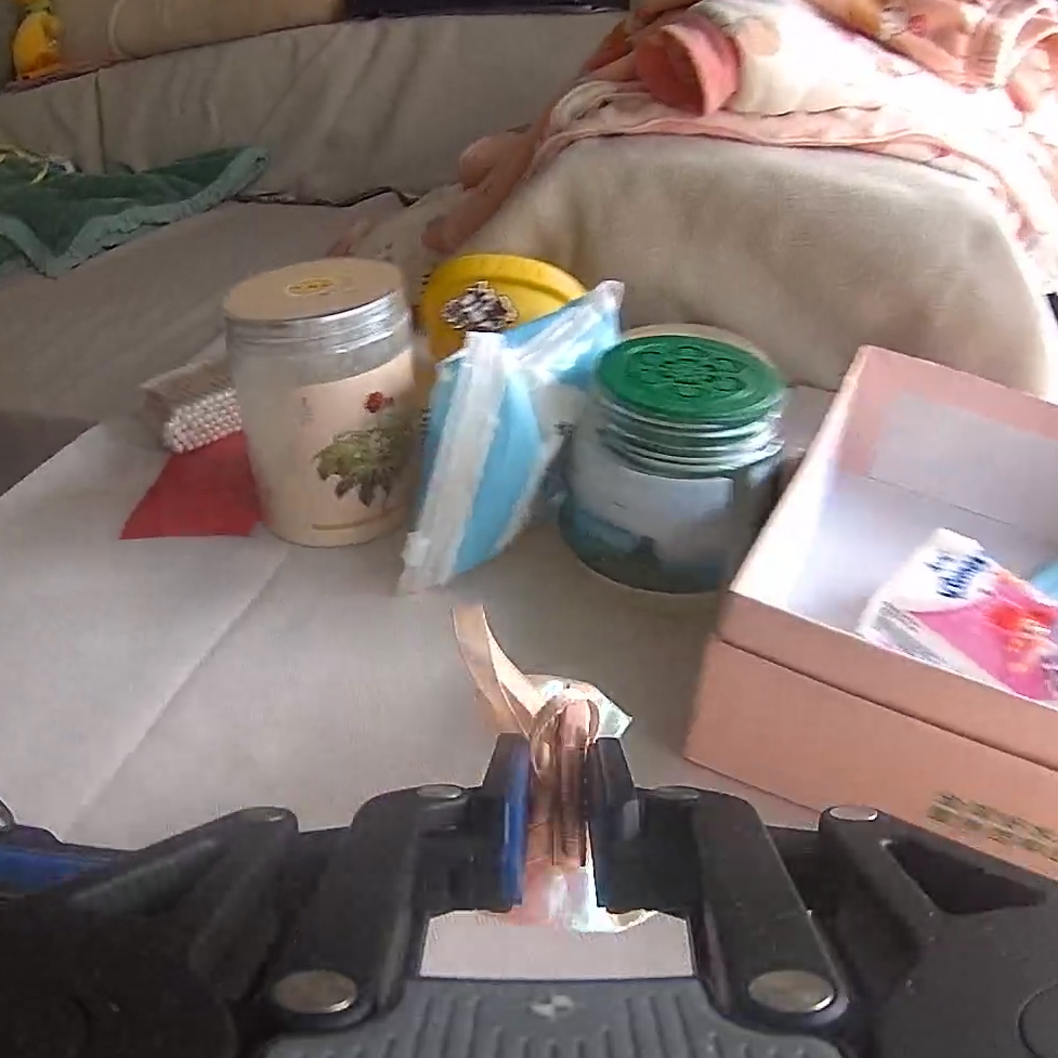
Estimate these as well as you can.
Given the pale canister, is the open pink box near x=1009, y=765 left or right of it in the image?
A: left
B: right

B: right

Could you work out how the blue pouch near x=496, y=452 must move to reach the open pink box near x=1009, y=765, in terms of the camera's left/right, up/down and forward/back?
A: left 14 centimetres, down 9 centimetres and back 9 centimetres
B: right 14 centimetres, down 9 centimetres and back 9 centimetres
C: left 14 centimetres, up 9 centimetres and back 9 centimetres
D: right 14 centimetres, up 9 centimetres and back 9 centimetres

B: right 14 centimetres, down 9 centimetres and back 9 centimetres

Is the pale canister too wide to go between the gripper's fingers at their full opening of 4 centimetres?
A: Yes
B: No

A: Yes

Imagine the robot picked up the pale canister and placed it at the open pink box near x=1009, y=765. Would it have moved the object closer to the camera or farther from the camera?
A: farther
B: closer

B: closer

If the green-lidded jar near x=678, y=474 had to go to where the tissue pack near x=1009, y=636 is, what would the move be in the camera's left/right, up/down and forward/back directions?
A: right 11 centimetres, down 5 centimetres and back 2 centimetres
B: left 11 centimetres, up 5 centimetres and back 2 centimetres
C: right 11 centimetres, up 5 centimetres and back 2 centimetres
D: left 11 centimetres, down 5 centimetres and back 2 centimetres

A: right 11 centimetres, down 5 centimetres and back 2 centimetres

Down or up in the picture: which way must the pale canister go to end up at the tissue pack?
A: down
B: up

A: down

